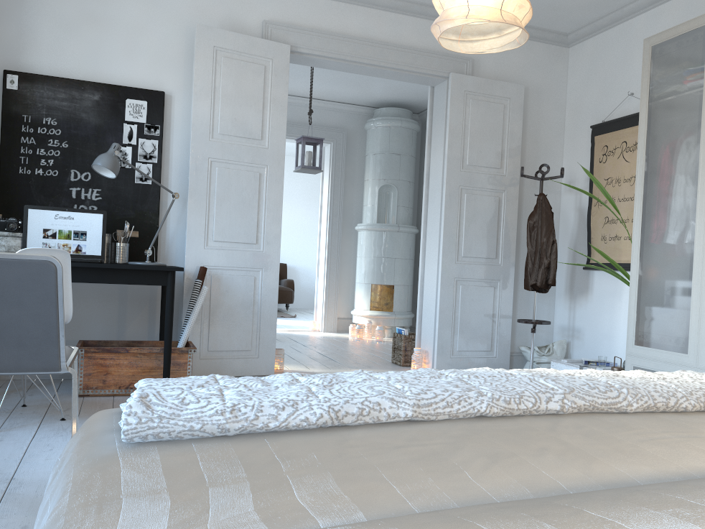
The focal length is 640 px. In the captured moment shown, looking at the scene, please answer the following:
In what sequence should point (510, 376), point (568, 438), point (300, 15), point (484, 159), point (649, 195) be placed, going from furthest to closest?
point (649, 195) → point (484, 159) → point (300, 15) → point (510, 376) → point (568, 438)

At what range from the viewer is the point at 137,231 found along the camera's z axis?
13.4ft

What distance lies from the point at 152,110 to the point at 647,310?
455 cm

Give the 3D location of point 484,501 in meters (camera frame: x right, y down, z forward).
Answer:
(0.15, 0.27, 0.71)

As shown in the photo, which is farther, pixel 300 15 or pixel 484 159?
pixel 484 159

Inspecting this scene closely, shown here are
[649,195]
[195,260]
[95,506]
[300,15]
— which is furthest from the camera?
[649,195]

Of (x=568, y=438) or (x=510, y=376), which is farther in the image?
(x=510, y=376)

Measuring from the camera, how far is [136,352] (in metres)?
3.67

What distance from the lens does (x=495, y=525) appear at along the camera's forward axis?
0.54 metres

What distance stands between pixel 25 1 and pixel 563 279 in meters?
4.38

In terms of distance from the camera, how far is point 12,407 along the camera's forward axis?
3.28 metres

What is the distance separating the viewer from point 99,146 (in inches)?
162

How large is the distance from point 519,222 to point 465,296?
0.81 metres

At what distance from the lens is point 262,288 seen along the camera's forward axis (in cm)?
444

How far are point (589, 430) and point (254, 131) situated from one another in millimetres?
3739

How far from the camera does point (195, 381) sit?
1.08 meters

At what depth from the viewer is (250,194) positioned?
4391mm

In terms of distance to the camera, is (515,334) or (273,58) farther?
(515,334)

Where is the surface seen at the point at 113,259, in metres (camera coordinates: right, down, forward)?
(-1.47, -0.03, 3.92)

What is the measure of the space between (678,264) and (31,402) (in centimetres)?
519

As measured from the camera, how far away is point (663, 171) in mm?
5897

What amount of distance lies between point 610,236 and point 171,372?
3281 millimetres

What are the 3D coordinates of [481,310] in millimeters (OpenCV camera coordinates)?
(1024, 368, 5044)
